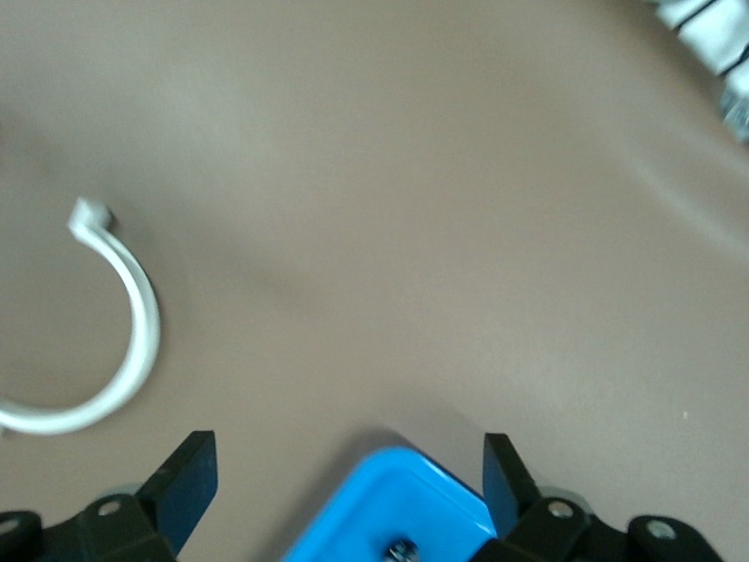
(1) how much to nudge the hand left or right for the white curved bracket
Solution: 0.210 meters left
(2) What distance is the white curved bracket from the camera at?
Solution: 0.343 meters
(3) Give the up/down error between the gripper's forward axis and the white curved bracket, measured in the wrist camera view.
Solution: 0.095 meters up
